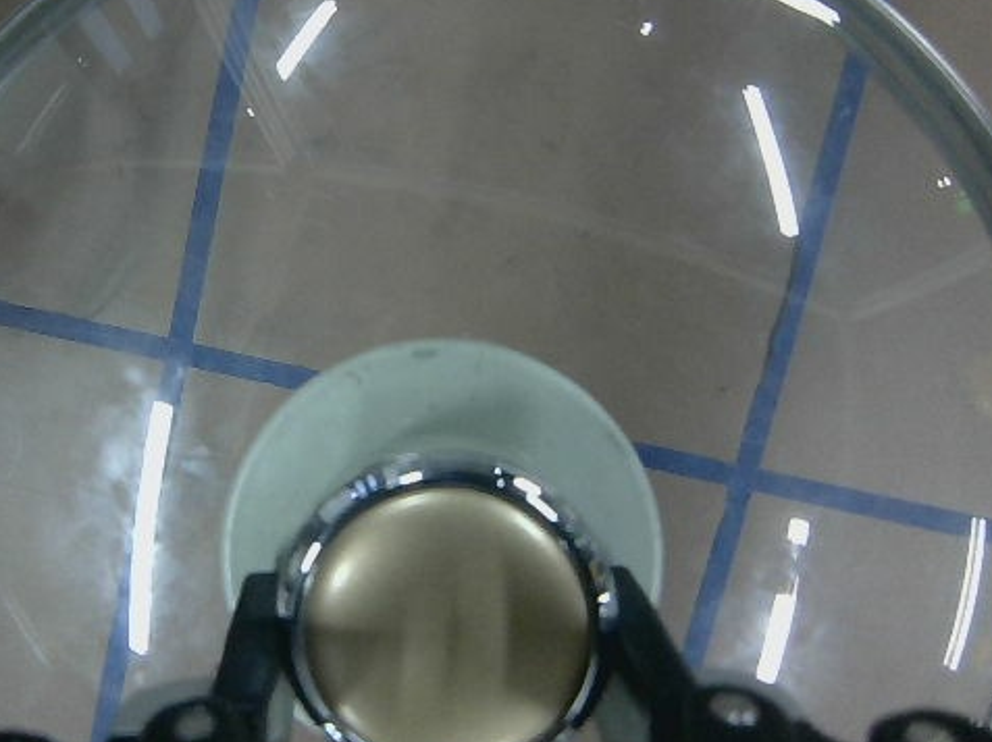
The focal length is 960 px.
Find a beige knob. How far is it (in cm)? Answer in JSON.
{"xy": [444, 622], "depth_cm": 13.6}
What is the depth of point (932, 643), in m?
0.399
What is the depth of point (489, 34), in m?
0.339
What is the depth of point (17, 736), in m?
0.106
